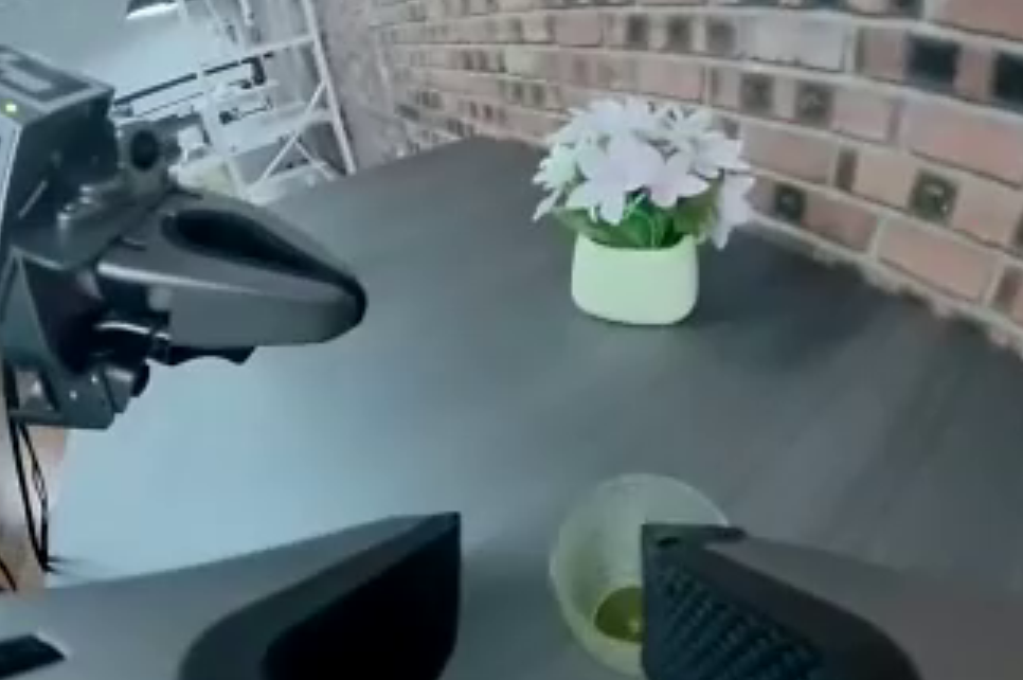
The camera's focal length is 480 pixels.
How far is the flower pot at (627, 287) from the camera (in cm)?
45.3
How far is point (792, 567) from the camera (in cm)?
7.1
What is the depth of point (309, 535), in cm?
29.1
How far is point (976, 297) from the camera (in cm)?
37.2
